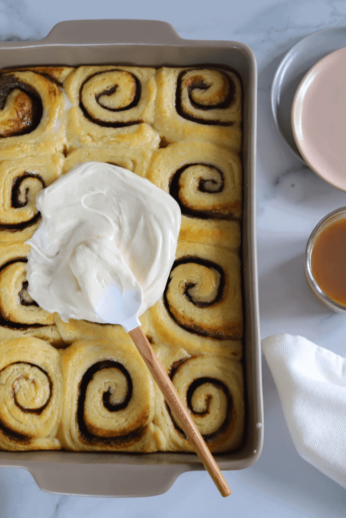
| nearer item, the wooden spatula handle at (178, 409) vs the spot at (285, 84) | wooden spatula handle at (178, 409) |
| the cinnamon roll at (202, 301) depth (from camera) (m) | 0.571 |
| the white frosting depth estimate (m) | 0.557 |
